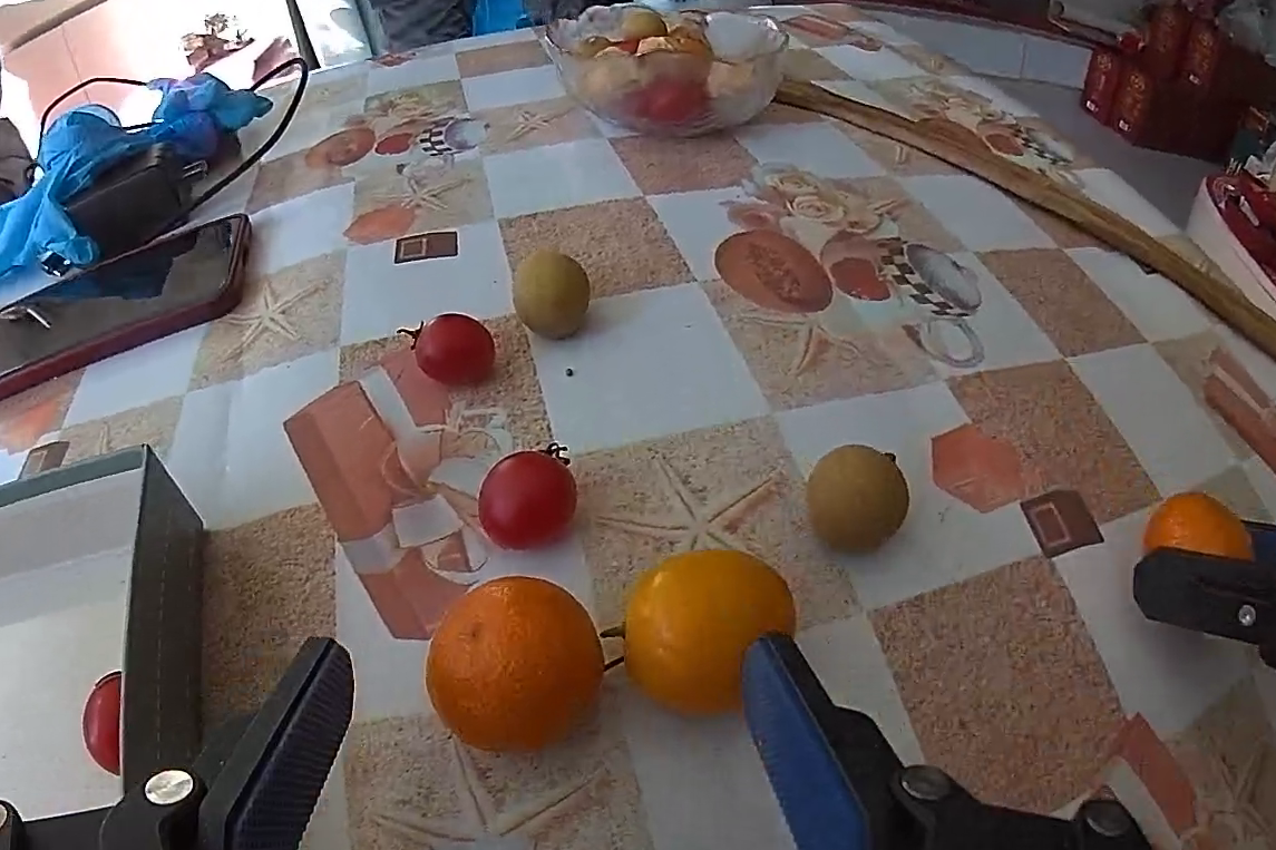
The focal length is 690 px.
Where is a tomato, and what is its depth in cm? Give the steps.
Pixel: (527, 494)
Edge pixels: (478, 508), (576, 490)
Size in the image = √((576 − 478)² + (508 − 490)²) = 100 px
True size ≈ 2.4 cm
Distance from the camera = focal length × true size ÷ size in the image = 690 × 2.4 ÷ 100 = 16.6 cm
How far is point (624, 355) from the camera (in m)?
0.212
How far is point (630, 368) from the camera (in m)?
0.208
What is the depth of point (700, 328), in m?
0.217
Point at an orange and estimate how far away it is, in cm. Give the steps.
Pixel: (515, 660)
Edge pixels: (454, 732), (572, 597)
Size in the image = √((572 − 454)² + (732 − 597)²) = 179 px
True size ≈ 3.5 cm
Distance from the camera = focal length × true size ÷ size in the image = 690 × 3.5 ÷ 179 = 13.5 cm
